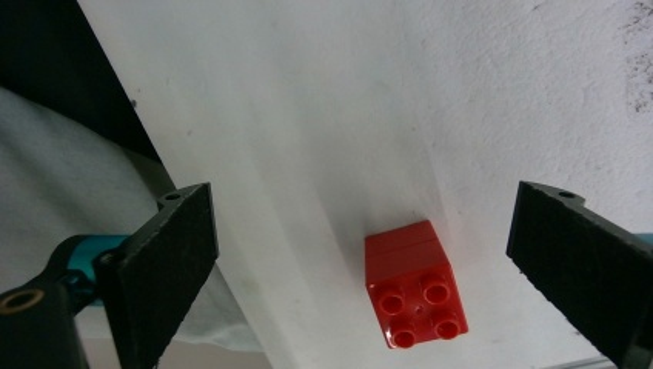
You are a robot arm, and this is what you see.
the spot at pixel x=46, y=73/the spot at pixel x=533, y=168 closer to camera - the spot at pixel x=533, y=168
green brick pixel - not visible
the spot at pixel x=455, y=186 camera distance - 6 in
